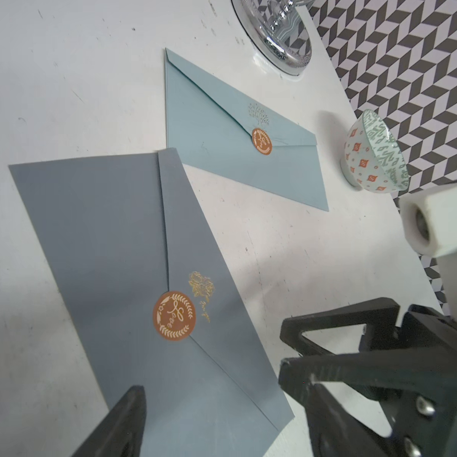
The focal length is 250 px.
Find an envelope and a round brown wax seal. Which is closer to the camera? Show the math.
Envelope: pixel (213, 116), depth ≈ 25.4 cm
Round brown wax seal: pixel (173, 316), depth ≈ 17.2 cm
Comparison: 17.2 < 25.4
Answer: round brown wax seal
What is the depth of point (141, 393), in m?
0.085
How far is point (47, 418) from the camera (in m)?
0.122
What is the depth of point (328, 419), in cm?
7.3
